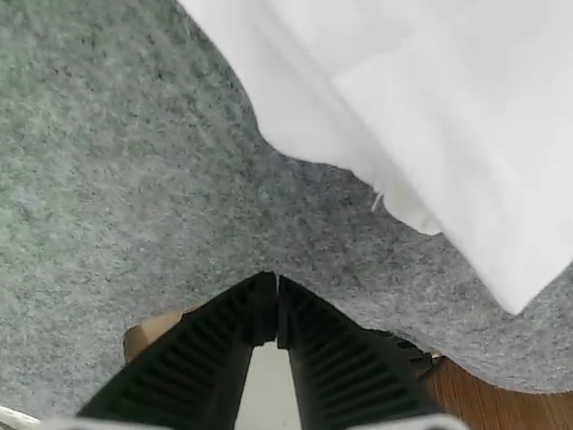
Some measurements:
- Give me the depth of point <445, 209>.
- 9.5 centimetres
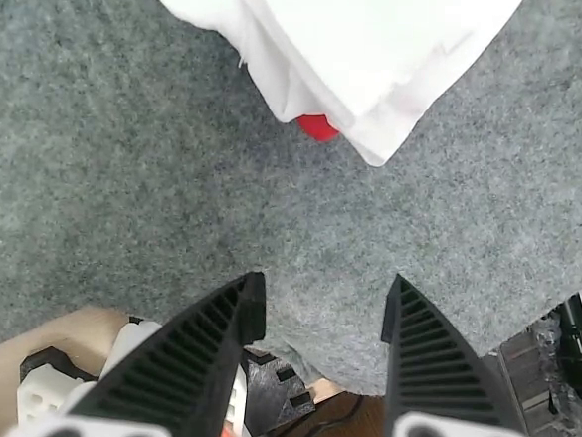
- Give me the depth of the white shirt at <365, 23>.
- 12.5 centimetres
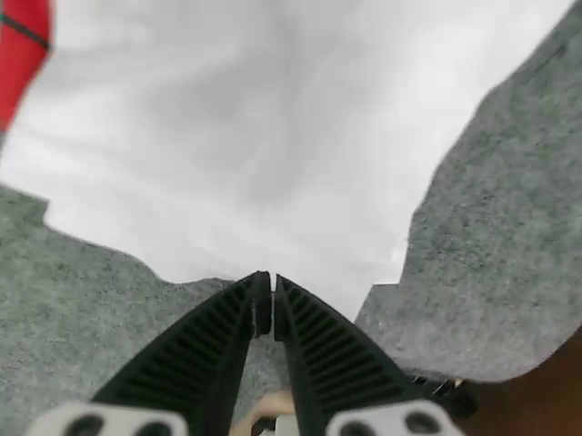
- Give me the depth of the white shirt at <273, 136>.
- 18.6 centimetres
